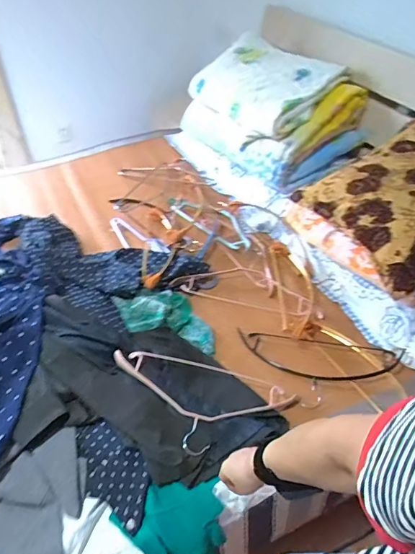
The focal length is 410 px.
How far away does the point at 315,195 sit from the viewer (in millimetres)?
1248

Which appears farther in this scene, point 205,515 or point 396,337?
point 396,337

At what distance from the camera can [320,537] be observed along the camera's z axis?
100.0cm

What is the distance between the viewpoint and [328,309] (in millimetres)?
1140

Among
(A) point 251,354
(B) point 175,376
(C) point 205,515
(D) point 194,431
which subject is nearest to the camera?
(C) point 205,515

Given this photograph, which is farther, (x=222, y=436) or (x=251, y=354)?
(x=251, y=354)

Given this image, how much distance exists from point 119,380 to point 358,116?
3.621ft

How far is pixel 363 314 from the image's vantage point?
112.2 centimetres

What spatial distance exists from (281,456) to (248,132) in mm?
1125

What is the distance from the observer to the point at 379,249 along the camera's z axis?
104.9 cm

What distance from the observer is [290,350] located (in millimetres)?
1044

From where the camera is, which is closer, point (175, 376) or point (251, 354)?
point (175, 376)

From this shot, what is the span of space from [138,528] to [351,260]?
0.844 metres

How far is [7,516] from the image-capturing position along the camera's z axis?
0.692 meters

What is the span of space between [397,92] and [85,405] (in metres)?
1.630

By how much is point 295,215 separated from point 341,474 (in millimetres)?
985

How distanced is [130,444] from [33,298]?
0.442 m

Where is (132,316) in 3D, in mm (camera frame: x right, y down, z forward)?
(-203, 109, 1082)

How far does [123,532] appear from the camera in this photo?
2.297 ft

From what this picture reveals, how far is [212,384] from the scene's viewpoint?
93.5 cm

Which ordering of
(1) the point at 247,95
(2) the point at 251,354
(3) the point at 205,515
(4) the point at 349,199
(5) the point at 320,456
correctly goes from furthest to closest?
(1) the point at 247,95 > (4) the point at 349,199 > (2) the point at 251,354 > (3) the point at 205,515 > (5) the point at 320,456

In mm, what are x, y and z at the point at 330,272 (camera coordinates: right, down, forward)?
(352, -7, 1227)

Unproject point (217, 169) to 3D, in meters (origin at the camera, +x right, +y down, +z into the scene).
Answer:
(0.030, -0.383, 1.538)
